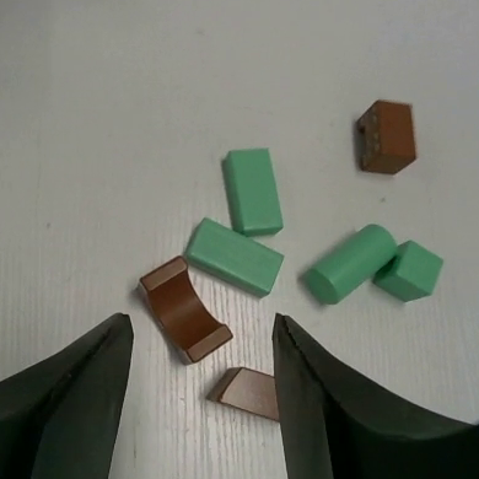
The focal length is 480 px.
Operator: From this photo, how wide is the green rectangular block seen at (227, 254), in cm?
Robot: around 3.2 centimetres
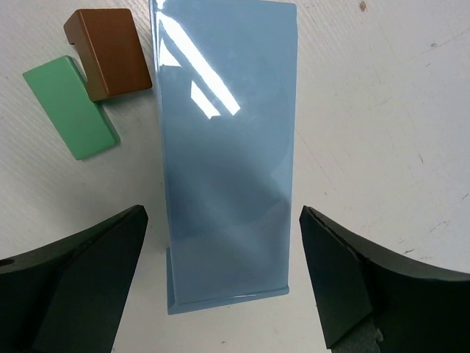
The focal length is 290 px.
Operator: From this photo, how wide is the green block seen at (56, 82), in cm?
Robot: around 2.8 centimetres
